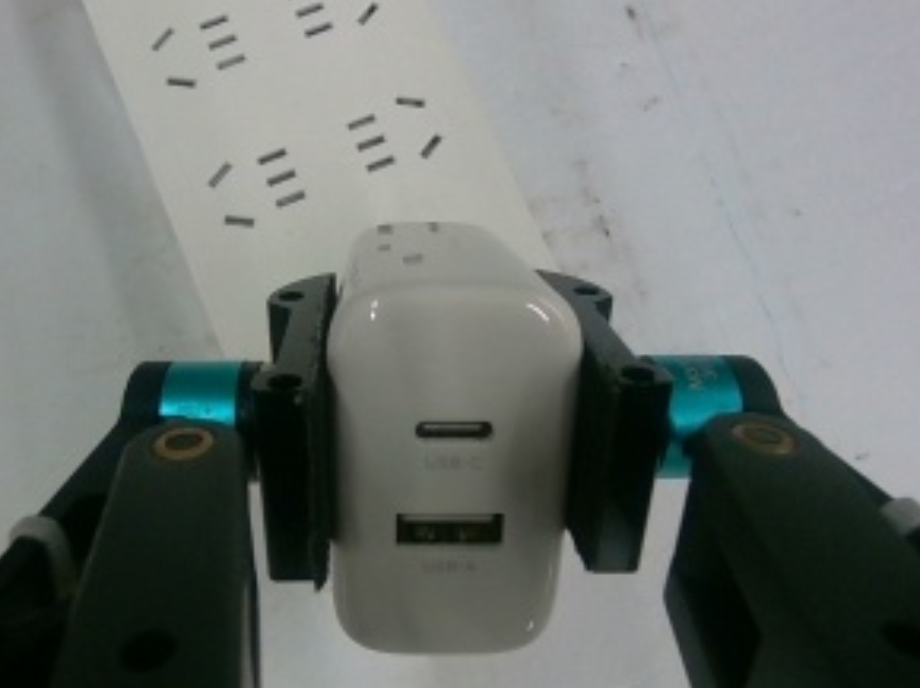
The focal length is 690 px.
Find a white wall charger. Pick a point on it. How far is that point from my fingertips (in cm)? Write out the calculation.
Where the fingertips would meet: at (431, 410), depth ≈ 11.2 cm
White wall charger: at (455, 347), depth ≈ 8.4 cm
Ahead = object depth - fingertip depth = 8.4 - 11.2 = -2.8 cm
Right of the fingertips ≈ 0.1 cm
Down from the fingertips ≈ -0.9 cm
Distance = √(ahead² + right² + down²) = √((-2.8)² + 0.1² + (-0.9)²) = 2.9 cm
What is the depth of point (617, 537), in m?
0.085
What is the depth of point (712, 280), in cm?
20.8
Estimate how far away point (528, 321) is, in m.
0.083
